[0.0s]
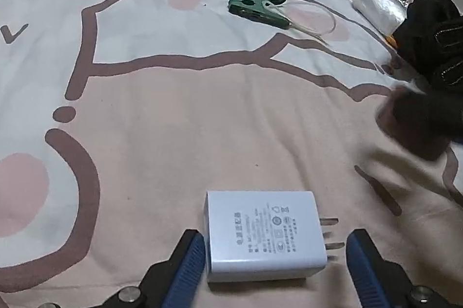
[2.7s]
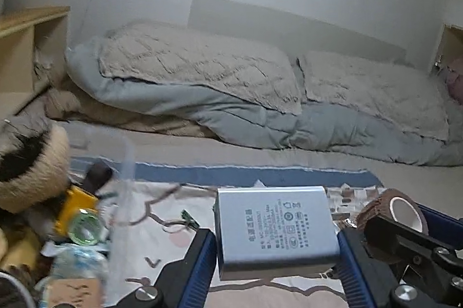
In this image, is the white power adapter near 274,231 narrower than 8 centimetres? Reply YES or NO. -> YES.
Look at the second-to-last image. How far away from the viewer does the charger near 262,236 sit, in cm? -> 11.1 centimetres, roughly.
